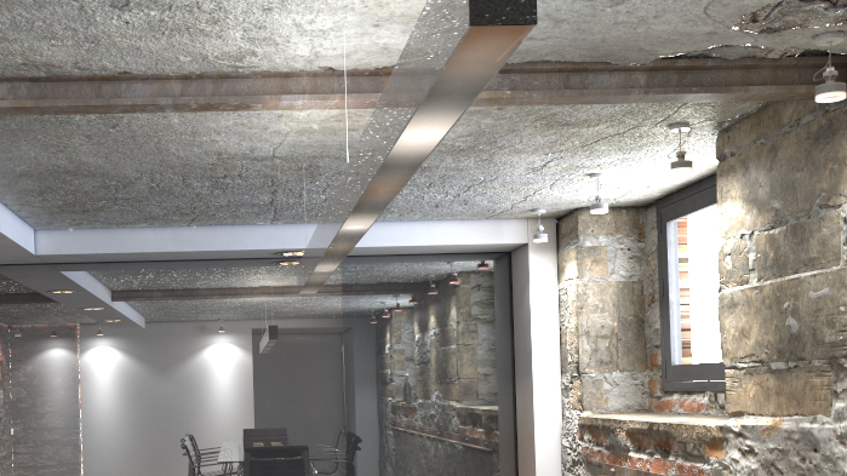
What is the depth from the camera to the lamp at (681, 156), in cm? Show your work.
Edge pixels: (678, 120), (681, 168)
Physical size across the line of sight: about 17.1 cm
Size in pixels = sqrt((681 - 678)^2 + (168 - 120)^2) = 48 px
Focal length: about 1070 px
Distance from the camera = focal length * physical size / size in pixels = 1070 * 17.1 / 48 = 381.2 cm
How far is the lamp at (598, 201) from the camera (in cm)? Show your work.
Edge pixels: (598, 172), (599, 215)
Physical size across the line of sight: about 18.8 cm
Size in pixels = sqrt((599 - 598)^2 + (215 - 172)^2) = 43 px
Distance from the camera = focal length * physical size / size in pixels = 1070 * 18.8 / 43 = 467.8 cm
